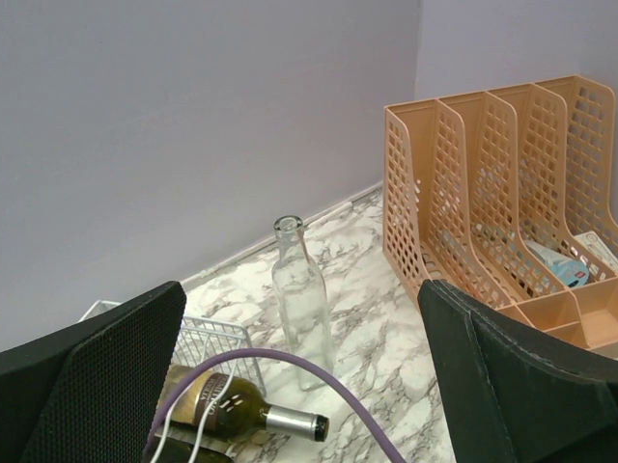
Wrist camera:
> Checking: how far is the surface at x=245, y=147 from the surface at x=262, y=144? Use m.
0.032 meters
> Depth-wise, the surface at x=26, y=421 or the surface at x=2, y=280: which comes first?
The surface at x=26, y=421
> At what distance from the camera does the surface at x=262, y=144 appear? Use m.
0.740 meters
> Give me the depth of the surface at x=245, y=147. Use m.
0.723 meters
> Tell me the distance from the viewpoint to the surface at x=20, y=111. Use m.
0.515 meters
